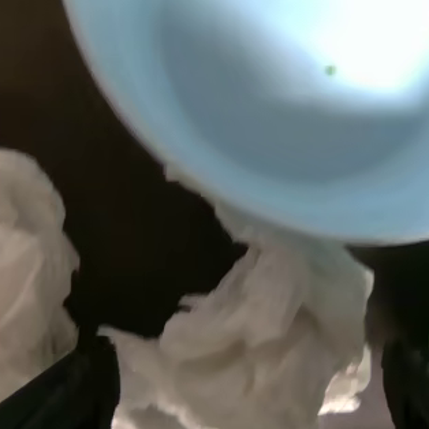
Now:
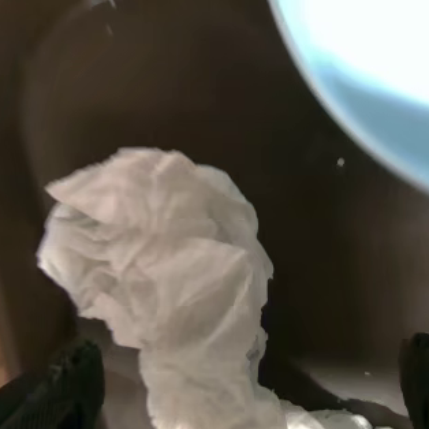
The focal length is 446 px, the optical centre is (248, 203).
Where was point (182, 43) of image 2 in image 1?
[10, 23]
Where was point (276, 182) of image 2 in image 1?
[101, 175]
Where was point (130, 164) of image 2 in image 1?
out of view
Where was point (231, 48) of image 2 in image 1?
[63, 35]
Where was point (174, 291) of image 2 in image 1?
out of view
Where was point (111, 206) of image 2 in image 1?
out of view
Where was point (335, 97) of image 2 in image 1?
[120, 95]
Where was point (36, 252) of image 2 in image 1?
out of view
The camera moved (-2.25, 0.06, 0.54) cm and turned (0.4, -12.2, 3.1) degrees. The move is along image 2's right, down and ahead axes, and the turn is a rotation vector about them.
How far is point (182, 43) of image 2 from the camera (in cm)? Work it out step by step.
Match in image 1: (10, 23)
Lens distortion: small
Without the rotation = (10, 23) rotated by (-0.4, 12.2, -3.1) degrees = (113, 51)
Parallax in x = 113 - 182 = -69 px
Pixels from centre = 113 - 248 = -135 px
Depth = (focal length * move right - pixels from centre * move ahead) / parallax = (446 * (-2.25) - (-135) * 0.54) / (-69) = (-1003.5 - (-72.9)) / (-69) = -930.6 / (-69) = 13.5 cm
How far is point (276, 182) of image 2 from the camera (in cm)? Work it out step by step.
Match in image 1: (101, 175)
Lens distortion: small
Without the rotation = (101, 175) rotated by (-0.4, 12.2, -3.1) degrees = (200, 184)
Parallax in x = 200 - 276 = -76 px
Pixels from centre = 200 - 248 = -48 px
Depth = (focal length * move right - pixels from centre * move ahead) / parallax = (446 * (-2.25) - (-48) * 0.54) / (-76) = (-1003.5 - (-25.92)) / (-76) = -977.58 / (-76) = 12.9 cm
